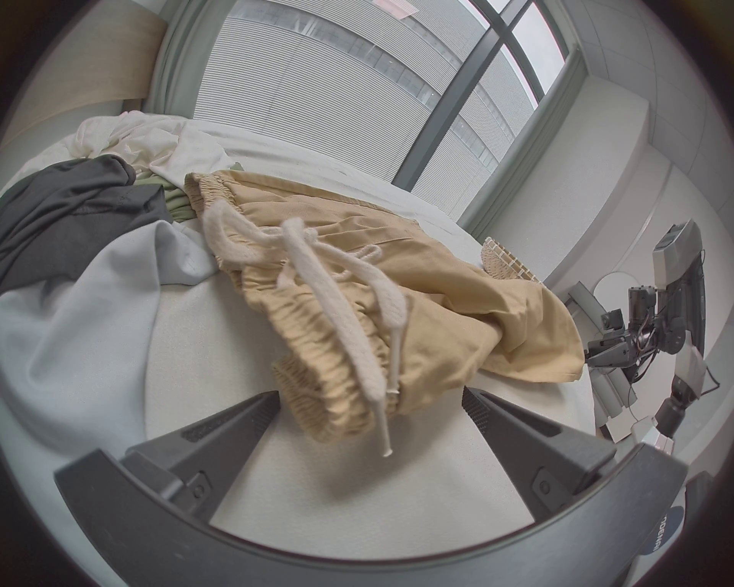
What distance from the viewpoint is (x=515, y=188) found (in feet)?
4.84

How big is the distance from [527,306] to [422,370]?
178mm

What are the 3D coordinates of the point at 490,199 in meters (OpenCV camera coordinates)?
(1.114, -0.844, 1.497)

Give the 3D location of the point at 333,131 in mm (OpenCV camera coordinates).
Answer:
(-190, -937, 937)

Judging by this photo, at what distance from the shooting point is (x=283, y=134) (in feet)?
2.75

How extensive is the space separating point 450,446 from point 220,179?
293 millimetres

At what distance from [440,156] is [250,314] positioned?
1600 millimetres

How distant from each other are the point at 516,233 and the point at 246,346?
2187 mm

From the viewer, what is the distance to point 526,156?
124.3 centimetres

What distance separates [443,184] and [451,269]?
5.288 feet

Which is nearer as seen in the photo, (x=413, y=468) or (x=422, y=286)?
(x=413, y=468)

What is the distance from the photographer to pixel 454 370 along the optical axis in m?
0.08

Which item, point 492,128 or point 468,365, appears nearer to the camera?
point 468,365

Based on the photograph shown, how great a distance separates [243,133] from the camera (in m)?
0.52

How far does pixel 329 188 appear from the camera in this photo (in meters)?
0.37

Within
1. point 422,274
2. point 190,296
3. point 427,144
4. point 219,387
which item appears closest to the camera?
point 219,387

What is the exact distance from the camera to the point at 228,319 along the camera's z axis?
10.1 centimetres

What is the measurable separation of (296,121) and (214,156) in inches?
39.15

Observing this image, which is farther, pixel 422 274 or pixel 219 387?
pixel 422 274

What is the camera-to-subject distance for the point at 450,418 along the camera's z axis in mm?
120

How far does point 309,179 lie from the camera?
36.2cm

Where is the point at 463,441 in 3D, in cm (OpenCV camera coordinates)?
(6.7, 10.2, 10.9)

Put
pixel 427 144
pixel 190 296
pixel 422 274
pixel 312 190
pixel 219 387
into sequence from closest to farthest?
pixel 219 387 < pixel 190 296 < pixel 422 274 < pixel 312 190 < pixel 427 144
